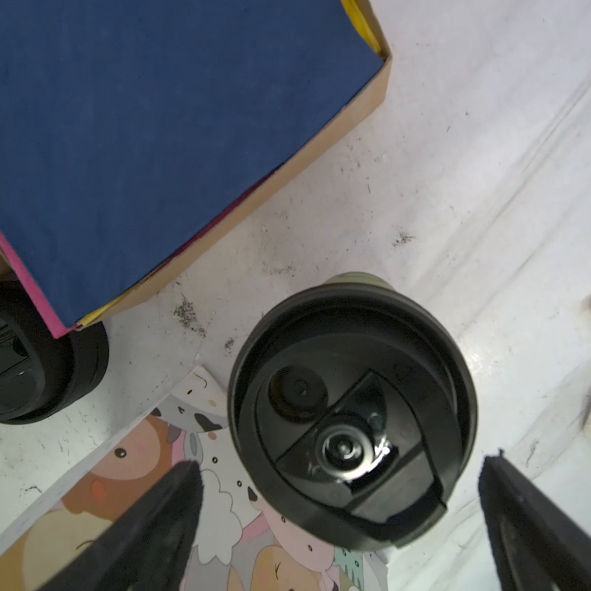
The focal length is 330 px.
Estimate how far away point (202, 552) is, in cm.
15.0
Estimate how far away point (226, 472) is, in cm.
18.7
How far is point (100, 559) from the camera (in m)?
0.06
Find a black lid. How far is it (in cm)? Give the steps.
Location: (354, 405)
Opposite edges: (300, 525), (403, 296)
Apparent size = sqrt((403 - 300)**2 + (525 - 296)**2) = 251 px
Physical size ~ 7.7 cm
Distance = focal length * physical size / apparent size = 330 * 7.7 / 251 = 10.1 cm
